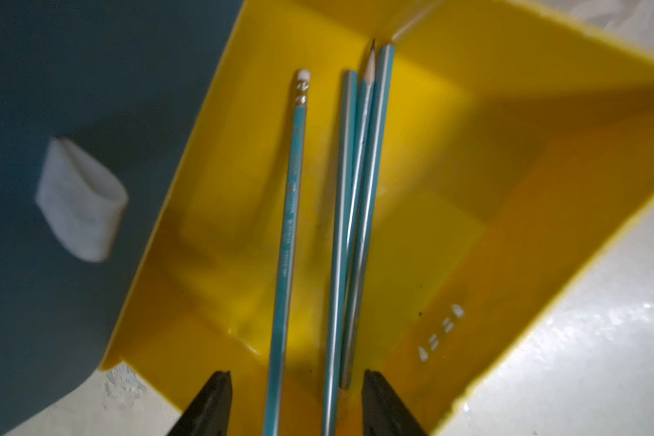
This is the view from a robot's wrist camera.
the yellow drawer at x=509, y=166 fingertip range (centimeters) ... 12.5
forward distance from fingertips along the approach axis to the teal pencils at x=355, y=207 (centimeters) ... 6.4
wrist-cam vertical offset from the gripper's centerline to the teal pencils at x=355, y=207 (centimeters; positive means down) ... -3.8
the teal pencils at x=355, y=207 left/right from fingers (centimeters; positive means right) ... 2.7
